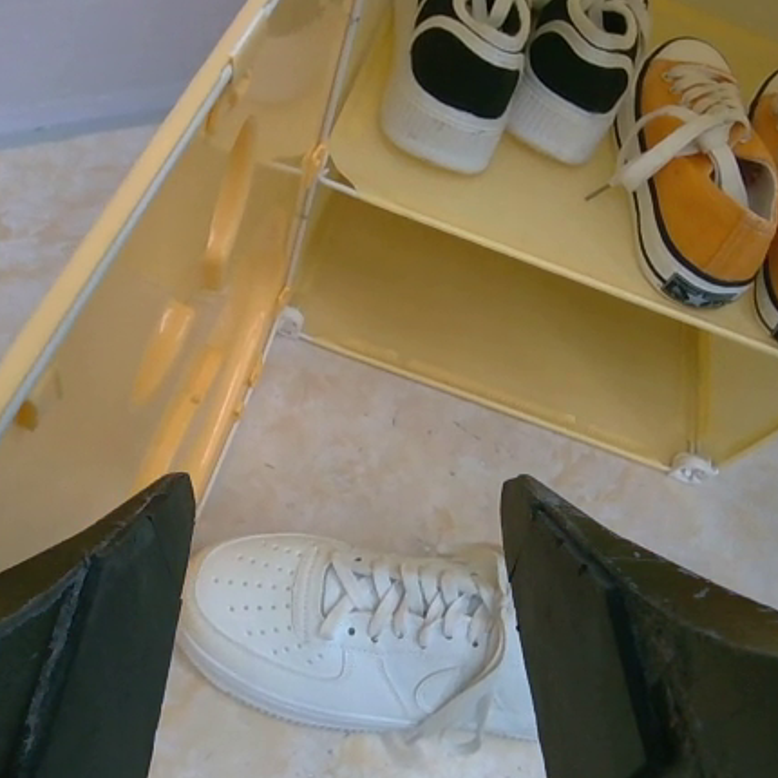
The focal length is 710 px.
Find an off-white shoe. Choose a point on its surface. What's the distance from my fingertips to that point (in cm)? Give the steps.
Where the fingertips would meet: at (348, 493), depth ≈ 14.9 cm
Off-white shoe: at (324, 632), depth ≈ 37.4 cm
Forward = object depth − fingertip depth = 37.4 − 14.9 = 22.5 cm
Right of the fingertips ≈ -1.1 cm
Down from the fingertips ≈ 10.3 cm
Total distance = √(forward² + right² + down²) = √(22.5² + (-1.1)² + 10.3²) = 24.8 cm
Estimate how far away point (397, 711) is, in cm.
38.6
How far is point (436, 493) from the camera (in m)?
0.505
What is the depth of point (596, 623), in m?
0.092
